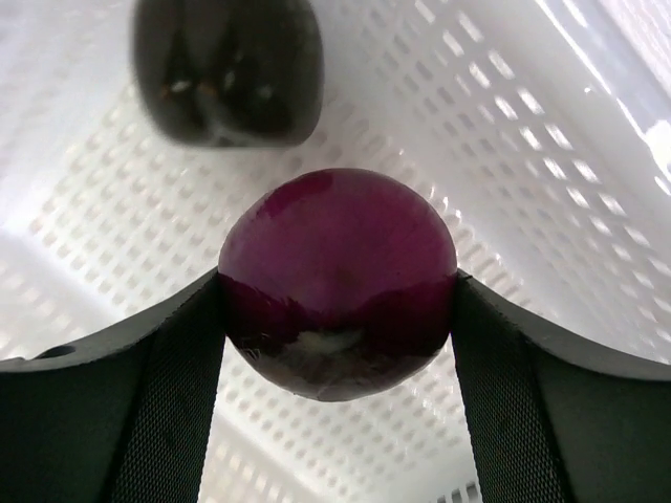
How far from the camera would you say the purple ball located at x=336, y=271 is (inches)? 4.5
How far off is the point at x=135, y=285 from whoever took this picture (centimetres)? 23.0
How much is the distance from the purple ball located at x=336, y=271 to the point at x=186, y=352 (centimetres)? 4.6
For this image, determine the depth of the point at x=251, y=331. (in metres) 0.126
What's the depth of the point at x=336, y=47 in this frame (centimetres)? 16.3
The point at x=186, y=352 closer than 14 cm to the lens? Yep
